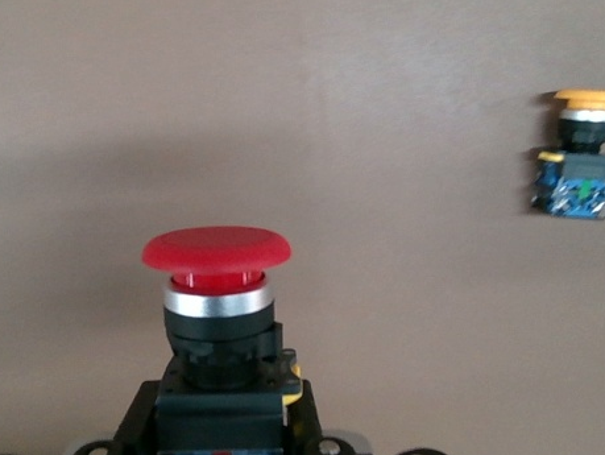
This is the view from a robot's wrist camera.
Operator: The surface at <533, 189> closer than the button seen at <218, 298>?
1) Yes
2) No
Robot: 2
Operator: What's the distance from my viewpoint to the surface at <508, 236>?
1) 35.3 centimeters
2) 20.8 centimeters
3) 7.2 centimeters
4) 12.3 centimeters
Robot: 1
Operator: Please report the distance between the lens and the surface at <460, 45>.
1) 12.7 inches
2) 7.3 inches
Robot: 1
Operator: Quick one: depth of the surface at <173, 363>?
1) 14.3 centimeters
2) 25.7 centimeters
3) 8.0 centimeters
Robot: 1
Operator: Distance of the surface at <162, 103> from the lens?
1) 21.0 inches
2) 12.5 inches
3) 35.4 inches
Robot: 2
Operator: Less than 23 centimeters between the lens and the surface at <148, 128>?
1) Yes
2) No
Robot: 2
